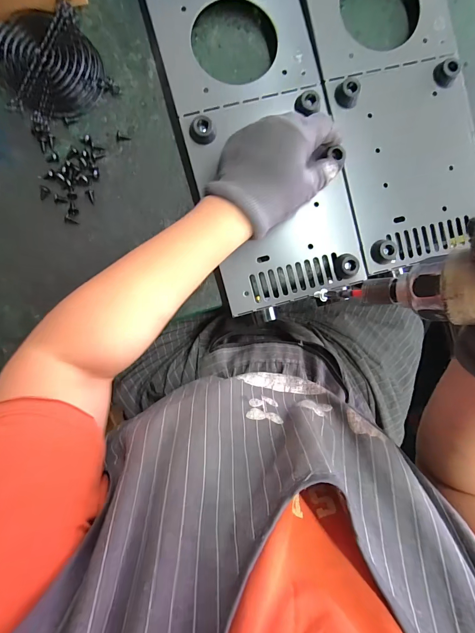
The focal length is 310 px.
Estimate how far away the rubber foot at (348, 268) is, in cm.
32.4
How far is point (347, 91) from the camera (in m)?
0.312
